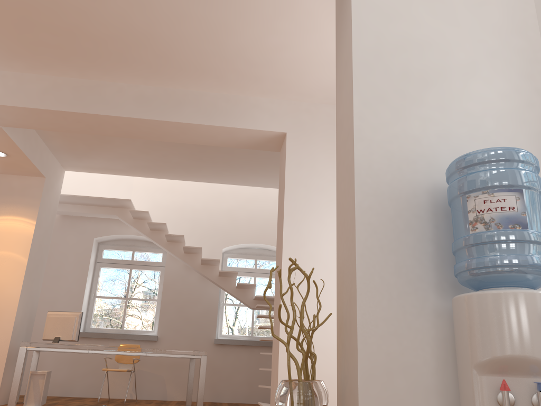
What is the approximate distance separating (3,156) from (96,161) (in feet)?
4.34

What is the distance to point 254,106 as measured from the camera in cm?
512

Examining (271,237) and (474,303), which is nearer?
(474,303)

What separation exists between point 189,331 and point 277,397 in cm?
643

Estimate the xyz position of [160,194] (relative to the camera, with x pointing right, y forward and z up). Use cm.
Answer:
(-206, 878, 15)

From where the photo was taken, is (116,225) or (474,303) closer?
(474,303)

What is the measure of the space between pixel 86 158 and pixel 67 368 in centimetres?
346

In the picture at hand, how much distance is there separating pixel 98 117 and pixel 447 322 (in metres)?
4.11

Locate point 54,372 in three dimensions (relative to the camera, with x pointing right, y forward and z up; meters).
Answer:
(-3.50, 7.60, -2.75)

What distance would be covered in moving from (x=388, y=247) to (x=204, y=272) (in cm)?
588

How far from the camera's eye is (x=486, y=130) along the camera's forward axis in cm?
245

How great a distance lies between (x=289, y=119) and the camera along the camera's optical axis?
202 inches

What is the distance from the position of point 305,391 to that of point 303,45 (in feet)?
10.7

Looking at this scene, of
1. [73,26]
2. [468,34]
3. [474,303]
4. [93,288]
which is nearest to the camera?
[474,303]

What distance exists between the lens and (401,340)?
2.04m

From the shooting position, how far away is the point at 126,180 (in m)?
8.80

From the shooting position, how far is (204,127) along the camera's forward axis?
16.6 feet

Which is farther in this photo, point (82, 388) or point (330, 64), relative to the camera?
point (82, 388)

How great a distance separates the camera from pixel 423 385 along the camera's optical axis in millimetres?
1992

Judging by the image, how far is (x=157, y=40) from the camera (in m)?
4.33

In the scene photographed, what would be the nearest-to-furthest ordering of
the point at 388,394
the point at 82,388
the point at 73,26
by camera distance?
the point at 388,394
the point at 73,26
the point at 82,388

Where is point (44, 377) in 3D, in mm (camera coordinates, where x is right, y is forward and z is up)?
(-2899, 6014, -2241)

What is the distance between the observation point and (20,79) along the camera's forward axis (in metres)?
4.89
